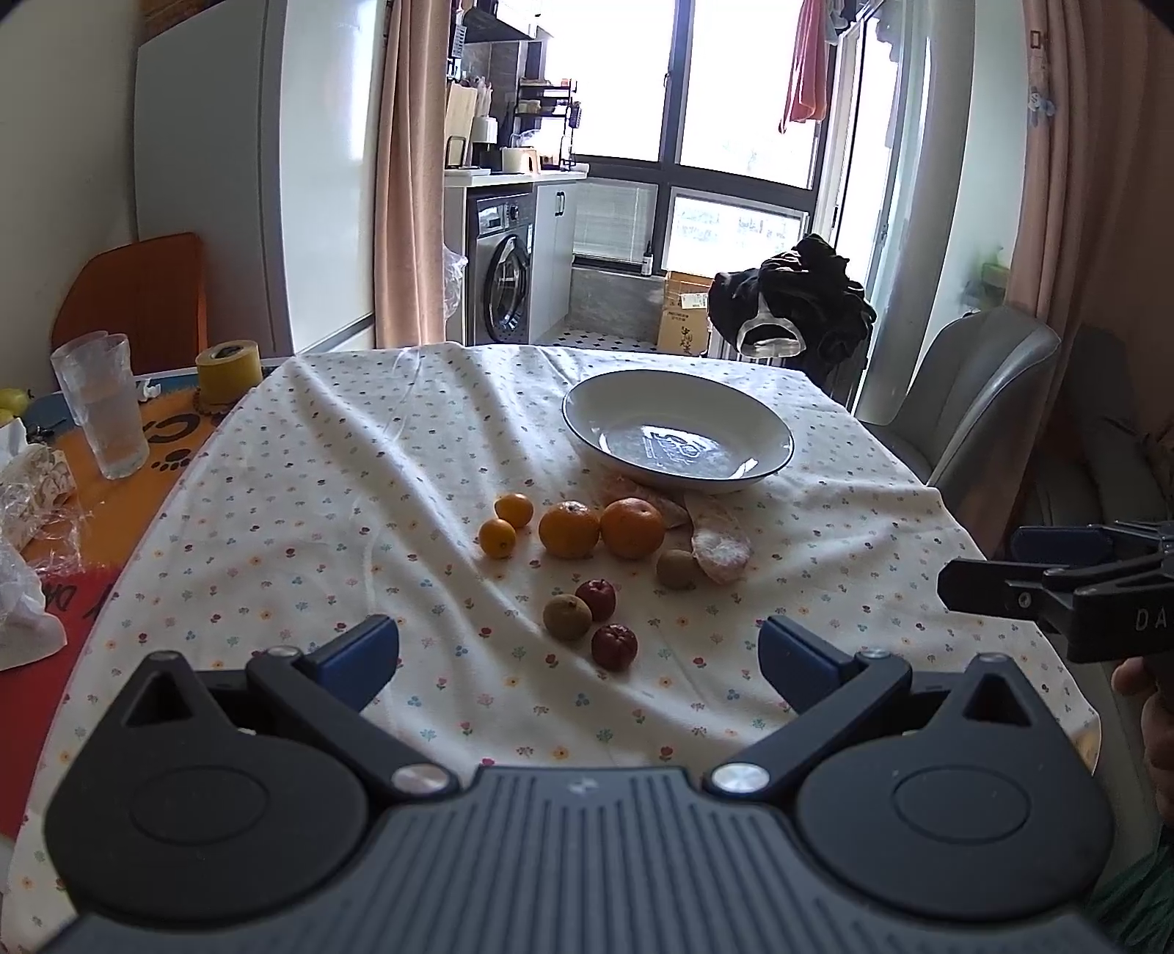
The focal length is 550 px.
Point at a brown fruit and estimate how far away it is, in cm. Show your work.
Location: (564, 617)
Opposite edges: (549, 600), (584, 635)
Size in pixels = sqrt((584 - 549)**2 + (635 - 600)**2) = 49 px
Real size ~ 2.7 cm
Depth = focal length * real size / size in pixels = 550 * 2.7 / 49 = 30.3 cm
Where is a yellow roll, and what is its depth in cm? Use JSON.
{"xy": [226, 369], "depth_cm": 50.3}
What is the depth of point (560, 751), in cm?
24.6
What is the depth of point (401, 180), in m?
1.133
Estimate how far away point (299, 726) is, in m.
0.069
